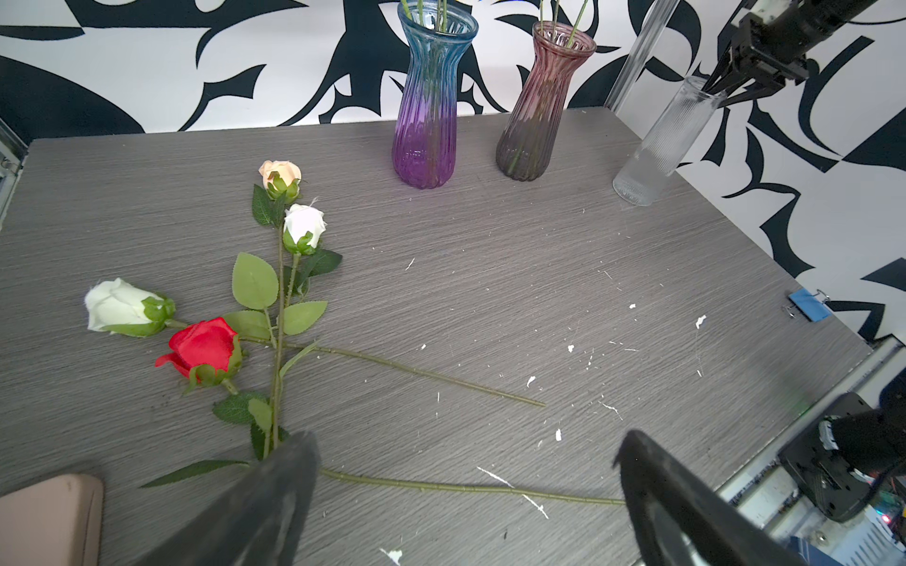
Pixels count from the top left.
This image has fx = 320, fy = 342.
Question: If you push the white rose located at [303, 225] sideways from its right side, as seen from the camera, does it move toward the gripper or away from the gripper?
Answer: away from the gripper

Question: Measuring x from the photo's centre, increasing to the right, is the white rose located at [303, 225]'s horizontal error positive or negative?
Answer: negative

